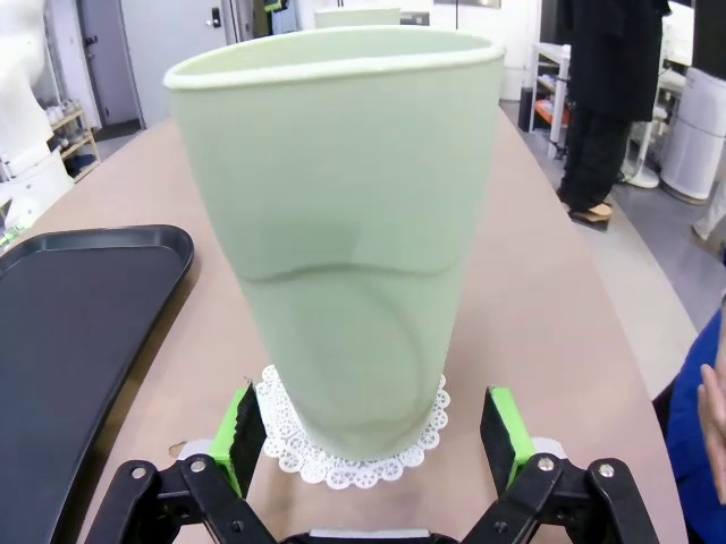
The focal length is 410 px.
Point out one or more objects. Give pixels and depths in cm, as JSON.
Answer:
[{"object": "black tray", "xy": [69, 341], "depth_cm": 22.4}]

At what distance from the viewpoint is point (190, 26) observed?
3.117 meters

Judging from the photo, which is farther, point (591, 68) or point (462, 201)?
point (591, 68)

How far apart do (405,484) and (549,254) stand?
7.62 inches

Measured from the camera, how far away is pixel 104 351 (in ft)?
0.712

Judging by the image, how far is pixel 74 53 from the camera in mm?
3244

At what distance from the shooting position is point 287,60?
0.384ft

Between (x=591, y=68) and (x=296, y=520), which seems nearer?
(x=296, y=520)

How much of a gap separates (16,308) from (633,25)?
1944mm

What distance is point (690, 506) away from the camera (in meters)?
0.256

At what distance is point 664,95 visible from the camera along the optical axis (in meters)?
2.185

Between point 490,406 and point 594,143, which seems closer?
point 490,406

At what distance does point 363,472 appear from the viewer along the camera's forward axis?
0.165m

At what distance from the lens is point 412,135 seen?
7.2 cm

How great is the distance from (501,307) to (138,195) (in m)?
0.380

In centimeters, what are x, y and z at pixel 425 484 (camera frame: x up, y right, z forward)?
(-8.4, 2.5, 15.8)

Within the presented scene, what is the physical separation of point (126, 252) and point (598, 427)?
0.350 meters

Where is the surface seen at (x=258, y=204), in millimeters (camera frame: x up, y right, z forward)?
(16, -22, 81)
